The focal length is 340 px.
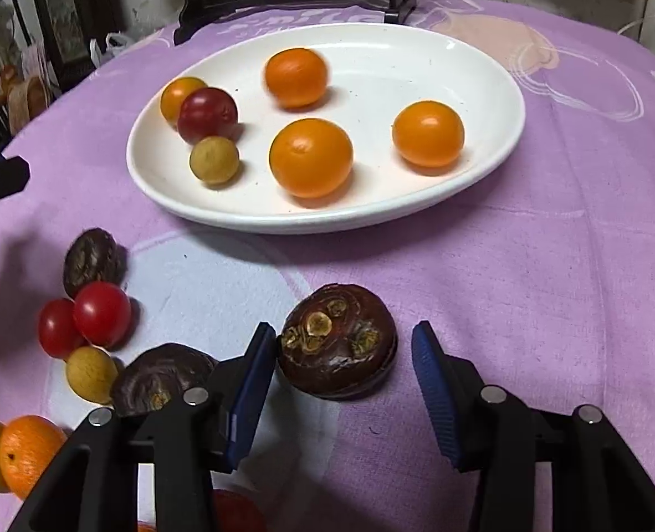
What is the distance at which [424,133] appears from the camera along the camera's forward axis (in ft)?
0.47

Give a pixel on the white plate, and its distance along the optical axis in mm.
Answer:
(494, 65), 181 mm

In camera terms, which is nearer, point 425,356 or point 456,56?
point 425,356

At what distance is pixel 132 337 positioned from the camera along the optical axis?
0.14 meters

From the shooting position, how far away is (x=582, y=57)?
0.24 metres

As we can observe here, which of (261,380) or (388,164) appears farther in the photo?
(388,164)

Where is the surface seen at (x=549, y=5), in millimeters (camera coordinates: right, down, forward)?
(624, -729, 592)

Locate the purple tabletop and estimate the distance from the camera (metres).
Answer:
(599,270), 0.123 metres

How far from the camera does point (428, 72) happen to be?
8.95 inches

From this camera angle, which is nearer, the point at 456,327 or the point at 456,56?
the point at 456,327

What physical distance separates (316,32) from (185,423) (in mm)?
311

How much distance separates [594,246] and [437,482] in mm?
131

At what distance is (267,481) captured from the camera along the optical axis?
10.1 centimetres

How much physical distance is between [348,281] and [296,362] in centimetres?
4.5

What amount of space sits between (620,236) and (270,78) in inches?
9.15

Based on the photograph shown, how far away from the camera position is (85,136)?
0.856 ft

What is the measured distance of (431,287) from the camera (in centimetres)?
13.5

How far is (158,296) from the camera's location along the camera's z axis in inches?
5.91

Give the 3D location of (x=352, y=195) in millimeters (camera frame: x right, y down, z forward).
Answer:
(12, -34, 162)
